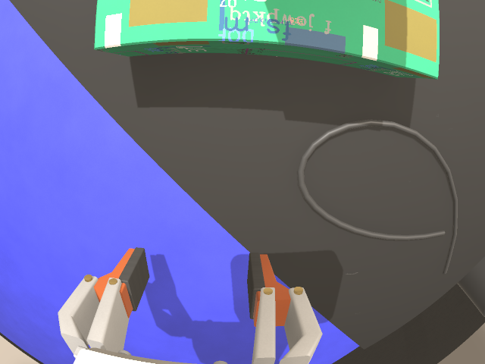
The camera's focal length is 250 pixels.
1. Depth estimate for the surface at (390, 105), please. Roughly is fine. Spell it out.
Fourteen centimetres
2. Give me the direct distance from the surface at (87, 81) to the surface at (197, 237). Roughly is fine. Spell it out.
Thirteen centimetres
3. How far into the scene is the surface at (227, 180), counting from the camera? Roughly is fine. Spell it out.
Fifteen centimetres
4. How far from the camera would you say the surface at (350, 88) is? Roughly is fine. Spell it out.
Thirteen centimetres
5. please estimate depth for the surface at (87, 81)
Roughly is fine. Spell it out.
Thirteen centimetres
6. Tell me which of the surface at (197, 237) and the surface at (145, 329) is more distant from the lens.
The surface at (145, 329)
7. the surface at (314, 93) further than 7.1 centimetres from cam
Yes
